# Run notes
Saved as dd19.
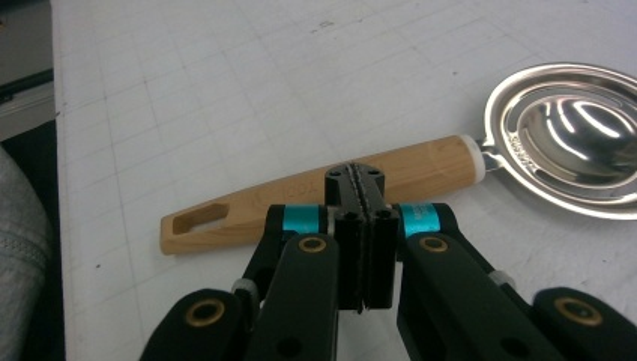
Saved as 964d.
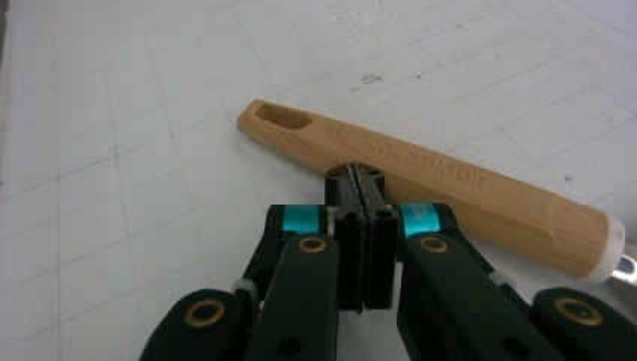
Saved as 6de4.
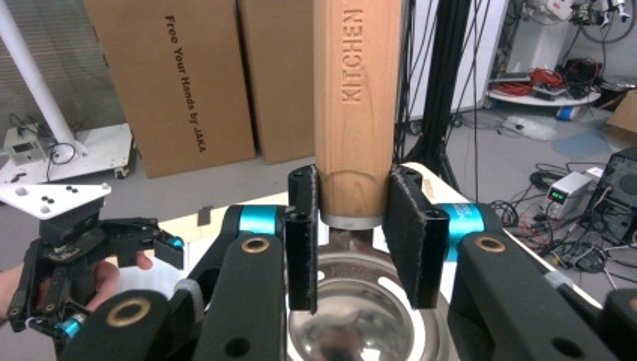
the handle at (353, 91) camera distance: 0.09 m
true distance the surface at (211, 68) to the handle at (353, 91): 1.78 m
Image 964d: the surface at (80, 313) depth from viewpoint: 0.10 m
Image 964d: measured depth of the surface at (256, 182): 0.12 m
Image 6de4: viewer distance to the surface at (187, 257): 0.47 m
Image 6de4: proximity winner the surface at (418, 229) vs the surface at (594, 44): the surface at (418, 229)
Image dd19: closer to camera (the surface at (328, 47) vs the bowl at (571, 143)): the bowl at (571, 143)
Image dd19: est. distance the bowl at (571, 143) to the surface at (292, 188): 0.11 m
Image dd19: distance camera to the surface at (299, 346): 0.05 m
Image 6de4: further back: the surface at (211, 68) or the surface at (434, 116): the surface at (211, 68)
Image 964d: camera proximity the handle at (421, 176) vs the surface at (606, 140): the handle at (421, 176)
